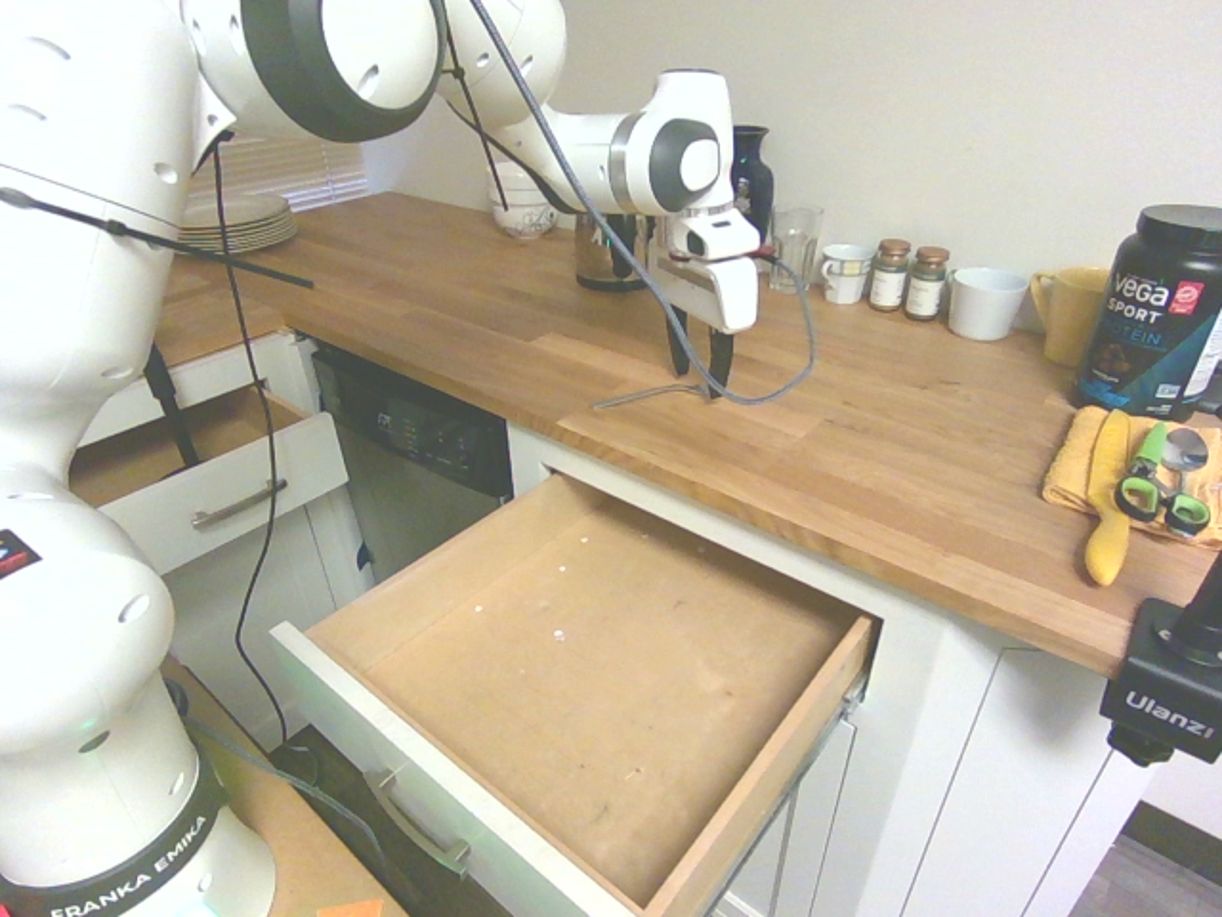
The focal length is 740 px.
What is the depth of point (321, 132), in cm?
38.6
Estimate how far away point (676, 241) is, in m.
0.799
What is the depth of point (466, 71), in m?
0.492
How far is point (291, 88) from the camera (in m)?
0.356
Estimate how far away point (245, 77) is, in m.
0.368
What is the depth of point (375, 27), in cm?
34.8
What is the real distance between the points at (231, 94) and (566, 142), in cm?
39.3
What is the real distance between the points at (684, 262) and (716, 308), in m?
0.069
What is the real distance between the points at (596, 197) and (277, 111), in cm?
39.4
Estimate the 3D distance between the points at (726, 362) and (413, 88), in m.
0.538
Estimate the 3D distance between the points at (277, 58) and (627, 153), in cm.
39.7
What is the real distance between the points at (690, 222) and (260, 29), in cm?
50.9
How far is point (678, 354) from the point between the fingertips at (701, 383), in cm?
4.9
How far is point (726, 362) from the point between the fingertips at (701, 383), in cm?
7.1
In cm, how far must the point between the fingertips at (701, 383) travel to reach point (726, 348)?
8.6
